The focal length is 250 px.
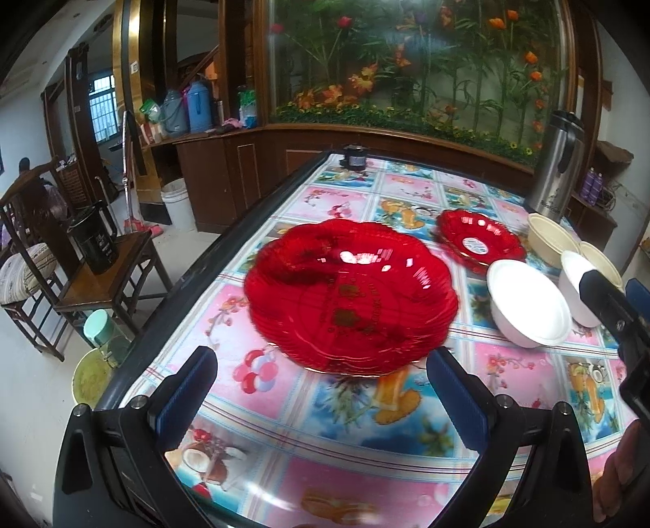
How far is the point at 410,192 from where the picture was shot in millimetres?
481

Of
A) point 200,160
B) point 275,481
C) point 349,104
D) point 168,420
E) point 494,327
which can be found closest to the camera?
point 168,420

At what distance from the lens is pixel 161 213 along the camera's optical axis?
1727 mm

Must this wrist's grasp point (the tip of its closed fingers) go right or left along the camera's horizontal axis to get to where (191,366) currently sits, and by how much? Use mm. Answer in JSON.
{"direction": "left", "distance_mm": 52}

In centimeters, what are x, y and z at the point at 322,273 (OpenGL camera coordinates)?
(0.0, 0.2, -29.7)

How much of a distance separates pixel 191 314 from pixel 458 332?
0.288m

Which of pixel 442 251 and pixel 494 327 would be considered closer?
pixel 494 327

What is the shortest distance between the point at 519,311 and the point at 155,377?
0.409 m

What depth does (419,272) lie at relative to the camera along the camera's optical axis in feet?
0.856

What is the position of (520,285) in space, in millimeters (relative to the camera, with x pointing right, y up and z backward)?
(249, -13, -243)

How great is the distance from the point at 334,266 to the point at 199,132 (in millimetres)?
1511

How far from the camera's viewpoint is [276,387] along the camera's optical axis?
0.191 m

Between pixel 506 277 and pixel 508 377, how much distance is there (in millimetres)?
124

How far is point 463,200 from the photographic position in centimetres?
47.5

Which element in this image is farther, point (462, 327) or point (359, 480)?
point (462, 327)

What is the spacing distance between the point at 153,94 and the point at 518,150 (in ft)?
8.099

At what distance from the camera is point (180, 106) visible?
3.764 feet

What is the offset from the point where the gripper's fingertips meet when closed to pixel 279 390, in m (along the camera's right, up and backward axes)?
(-0.035, -0.060, -0.058)

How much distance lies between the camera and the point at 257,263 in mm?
248

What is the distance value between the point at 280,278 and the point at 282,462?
19.0 cm

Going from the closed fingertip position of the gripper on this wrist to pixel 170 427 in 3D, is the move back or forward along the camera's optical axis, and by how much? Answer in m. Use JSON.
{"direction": "back", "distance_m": 0.072}

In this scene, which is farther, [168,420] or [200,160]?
[200,160]

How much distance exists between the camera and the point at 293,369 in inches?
8.10

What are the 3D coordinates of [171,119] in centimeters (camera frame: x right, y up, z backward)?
(-98.8, 101.9, -117.8)

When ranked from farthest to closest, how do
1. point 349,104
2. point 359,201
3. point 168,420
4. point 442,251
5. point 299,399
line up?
point 349,104 > point 359,201 > point 442,251 > point 299,399 > point 168,420

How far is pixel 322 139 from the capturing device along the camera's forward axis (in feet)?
3.996

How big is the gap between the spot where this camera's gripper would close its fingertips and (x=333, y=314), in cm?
12.2
